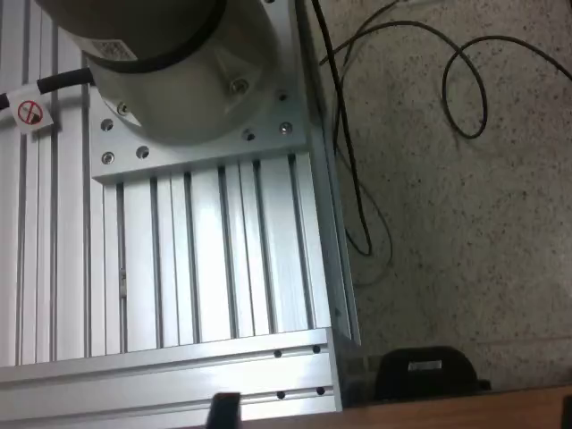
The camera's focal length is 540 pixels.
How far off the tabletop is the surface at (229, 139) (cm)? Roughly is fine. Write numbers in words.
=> Two centimetres.
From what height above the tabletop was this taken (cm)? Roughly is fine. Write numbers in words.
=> Forty-two centimetres.
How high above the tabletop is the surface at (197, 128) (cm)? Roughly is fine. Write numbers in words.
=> Four centimetres.
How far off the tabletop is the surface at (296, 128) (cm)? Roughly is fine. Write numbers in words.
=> Two centimetres.
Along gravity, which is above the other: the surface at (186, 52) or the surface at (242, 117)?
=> The surface at (186, 52).
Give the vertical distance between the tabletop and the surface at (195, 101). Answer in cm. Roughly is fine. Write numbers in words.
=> Seven centimetres.
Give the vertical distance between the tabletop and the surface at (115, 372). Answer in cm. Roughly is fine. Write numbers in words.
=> Zero centimetres.
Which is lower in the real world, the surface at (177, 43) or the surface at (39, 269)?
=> The surface at (39, 269).
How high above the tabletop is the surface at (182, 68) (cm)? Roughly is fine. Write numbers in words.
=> Ten centimetres.
